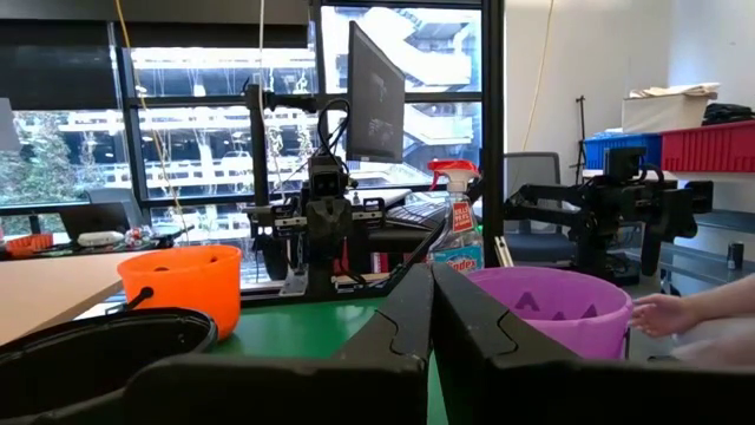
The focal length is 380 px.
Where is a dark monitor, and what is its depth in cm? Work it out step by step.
Pixel: (375, 76)
Opposite edges: (374, 161), (377, 47)
Size in the image = sqrt((377 - 374)**2 + (161 - 47)**2) = 114 px
Physical size ~ 34.7 cm
Depth = focal length * physical size / size in the image = 380 * 34.7 / 114 = 115.7 cm
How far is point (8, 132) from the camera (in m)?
2.678
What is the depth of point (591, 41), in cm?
338.2
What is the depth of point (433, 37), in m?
3.458
